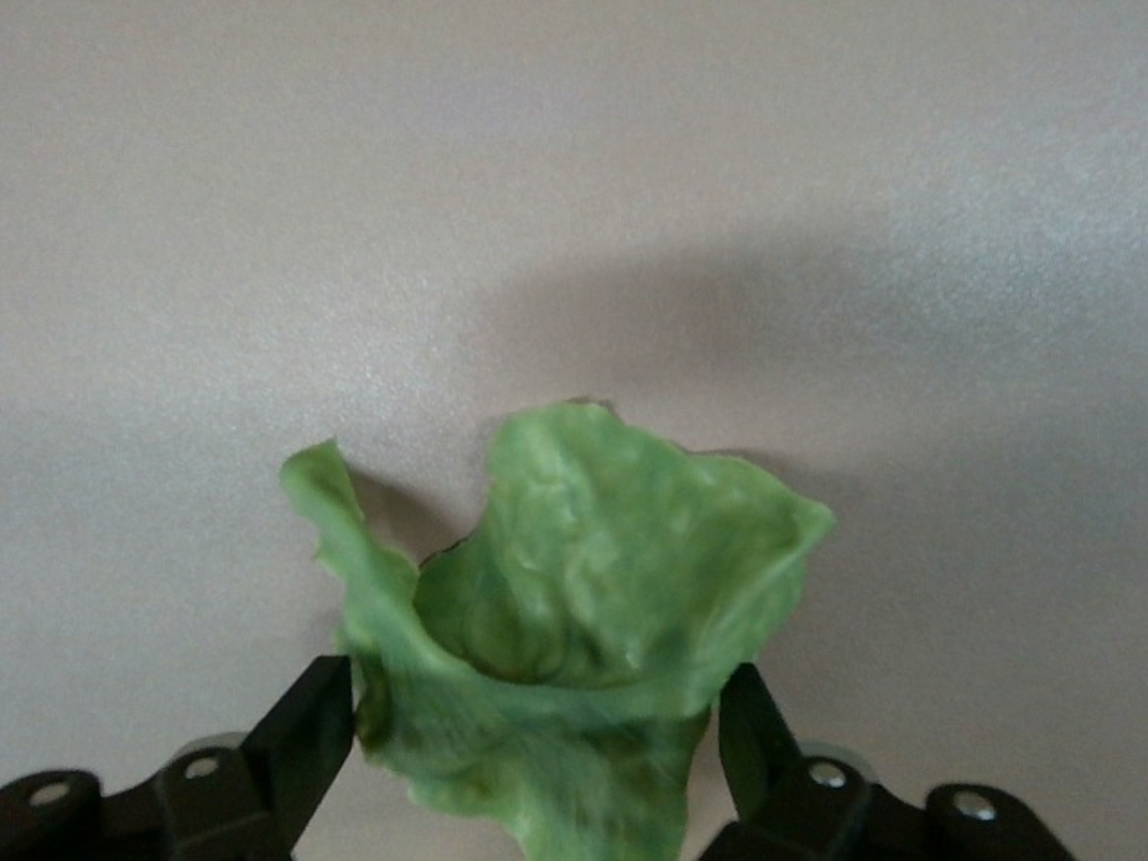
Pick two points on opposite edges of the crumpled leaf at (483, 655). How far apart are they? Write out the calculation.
Actual size ≈ 9.3 cm
Edge pixels: (416, 800), (600, 405)
Size in the image = √((600 − 416)² + (800 − 405)²) = 436 px
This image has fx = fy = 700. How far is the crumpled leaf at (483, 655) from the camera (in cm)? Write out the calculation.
Depth = focal length × actual size ÷ size in the image = 700 × 9.3 ÷ 436 = 14.9 cm
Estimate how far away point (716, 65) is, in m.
0.15
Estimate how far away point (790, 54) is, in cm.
14.8
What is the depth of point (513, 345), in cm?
15.8
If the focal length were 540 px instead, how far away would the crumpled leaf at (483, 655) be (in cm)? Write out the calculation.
Depth = focal length × actual size ÷ size in the image = 540 × 9.3 ÷ 436 = 11.5 cm
